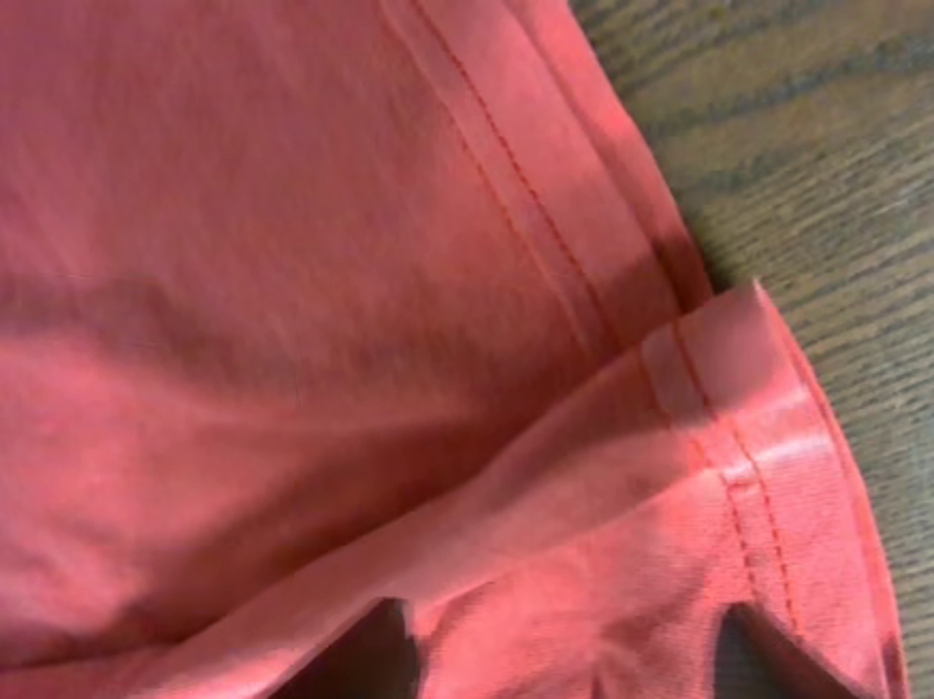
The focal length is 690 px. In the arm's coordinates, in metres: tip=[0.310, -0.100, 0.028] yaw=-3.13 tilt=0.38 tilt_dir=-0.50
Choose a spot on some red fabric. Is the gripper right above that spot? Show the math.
Red fabric: pixel (323, 363)
Spot straight below the gripper: (617, 539)
Gap right in the image ≈ -0.067 m
Gap up in the image ≈ 0.025 m
Image right, in the arm's axes = (cos(yaw), sin(yaw)) = (cos(-3.13), sin(-3.13)) = (-1.000, -0.012)
Image up, in the arm's axes = (-sin(yaw), cos(yaw)) = (0.012, -1.000)
Move = gap right × image right + gap up × image up = -0.067 × (-1.000, -0.012) + 0.025 × (0.012, -1.000) = (0.067, -0.024) m
Target = tip + move = (0.310, -0.100) + (0.067, -0.024) = (0.377, -0.124) m
Length of the move = √(0.067² + (-0.024)²) = 0.071 m
Lined up (within 0.02 m)? 0.071 ≥ 0.02, so no
